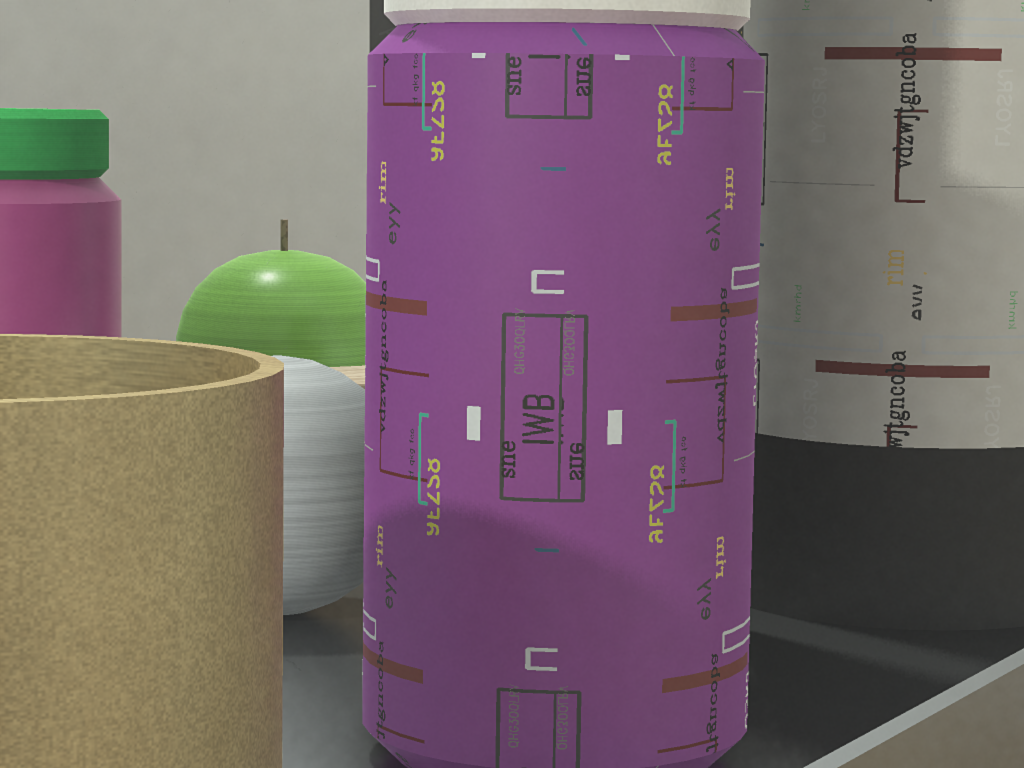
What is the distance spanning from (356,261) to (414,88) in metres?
3.51

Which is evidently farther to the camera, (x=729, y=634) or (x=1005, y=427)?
(x=1005, y=427)

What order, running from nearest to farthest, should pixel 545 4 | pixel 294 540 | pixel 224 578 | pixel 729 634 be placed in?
pixel 224 578
pixel 545 4
pixel 729 634
pixel 294 540

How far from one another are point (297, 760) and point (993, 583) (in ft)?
0.60

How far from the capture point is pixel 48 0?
12.754ft

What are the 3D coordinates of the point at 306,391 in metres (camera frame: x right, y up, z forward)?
(-0.044, -0.002, 0.510)

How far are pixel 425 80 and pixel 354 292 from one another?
1.281 ft

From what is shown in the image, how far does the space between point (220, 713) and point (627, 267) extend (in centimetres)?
12.2

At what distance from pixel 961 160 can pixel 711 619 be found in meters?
0.16

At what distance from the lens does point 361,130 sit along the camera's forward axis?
12.661 ft

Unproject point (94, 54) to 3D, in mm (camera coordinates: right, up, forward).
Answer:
(-675, 533, 3890)

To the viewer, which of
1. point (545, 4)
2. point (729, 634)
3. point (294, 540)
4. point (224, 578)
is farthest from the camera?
point (294, 540)

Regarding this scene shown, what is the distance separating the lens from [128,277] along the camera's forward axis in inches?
154.52

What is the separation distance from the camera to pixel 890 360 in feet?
1.70

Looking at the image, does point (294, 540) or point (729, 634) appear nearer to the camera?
point (729, 634)

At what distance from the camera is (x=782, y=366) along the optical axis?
0.53 meters

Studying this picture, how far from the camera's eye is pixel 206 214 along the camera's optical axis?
390.0cm

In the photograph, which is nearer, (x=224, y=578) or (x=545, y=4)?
(x=224, y=578)

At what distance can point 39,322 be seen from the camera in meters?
0.51

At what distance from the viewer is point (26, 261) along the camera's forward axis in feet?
1.68

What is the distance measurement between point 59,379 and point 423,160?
0.08 m

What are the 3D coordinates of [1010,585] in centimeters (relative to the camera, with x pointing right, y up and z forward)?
(10.9, -4.4, 52.6)

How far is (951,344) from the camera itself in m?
0.52
